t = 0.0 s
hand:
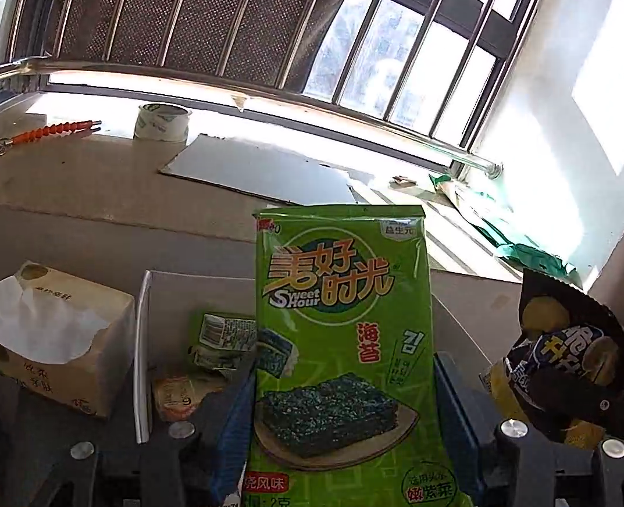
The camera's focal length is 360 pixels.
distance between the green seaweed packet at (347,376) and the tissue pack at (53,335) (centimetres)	24.3
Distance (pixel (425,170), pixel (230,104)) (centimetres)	55.8
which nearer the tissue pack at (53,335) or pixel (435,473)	pixel (435,473)
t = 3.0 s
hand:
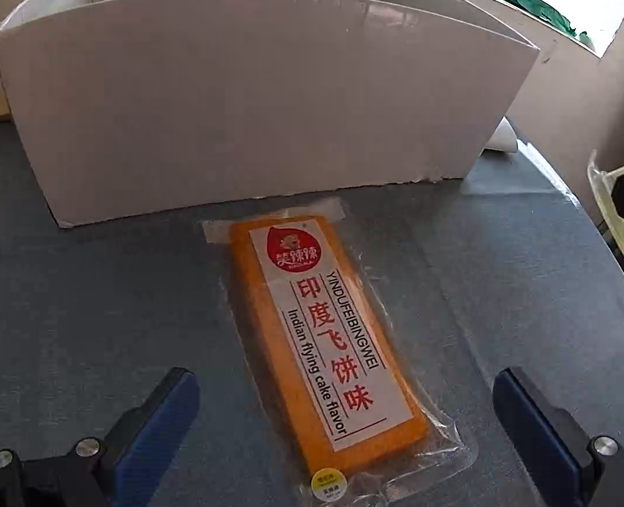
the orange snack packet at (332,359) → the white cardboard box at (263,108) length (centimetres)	11.5
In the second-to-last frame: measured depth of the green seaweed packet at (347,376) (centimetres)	10.3
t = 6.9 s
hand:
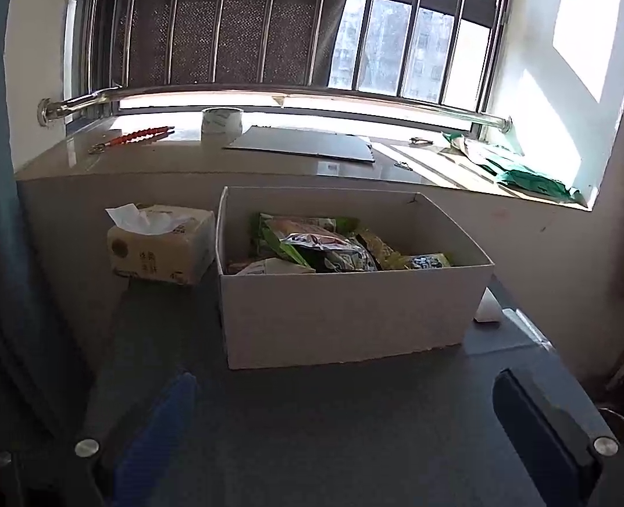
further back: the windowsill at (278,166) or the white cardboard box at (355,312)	windowsill
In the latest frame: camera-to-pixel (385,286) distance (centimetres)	33.1
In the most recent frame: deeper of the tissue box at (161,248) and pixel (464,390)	tissue box at (161,248)
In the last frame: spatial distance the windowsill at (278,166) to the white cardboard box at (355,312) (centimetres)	31.7
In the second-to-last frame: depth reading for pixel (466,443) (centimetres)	13.9
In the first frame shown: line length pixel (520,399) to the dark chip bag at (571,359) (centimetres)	3.2
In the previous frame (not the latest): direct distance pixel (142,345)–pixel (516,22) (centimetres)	56.8
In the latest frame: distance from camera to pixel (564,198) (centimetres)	65.6
